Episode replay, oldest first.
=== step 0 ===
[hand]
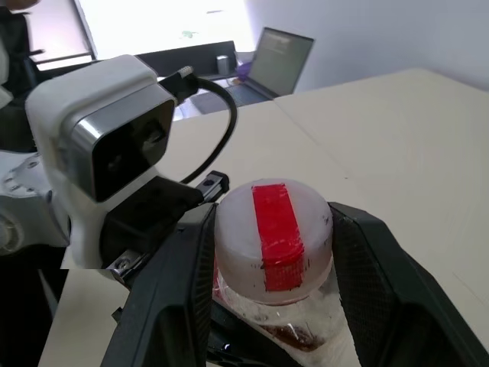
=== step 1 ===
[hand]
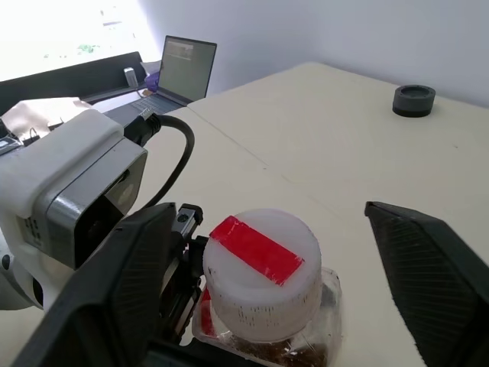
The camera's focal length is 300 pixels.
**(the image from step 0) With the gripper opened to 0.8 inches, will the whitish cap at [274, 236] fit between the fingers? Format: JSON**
{"result": false}

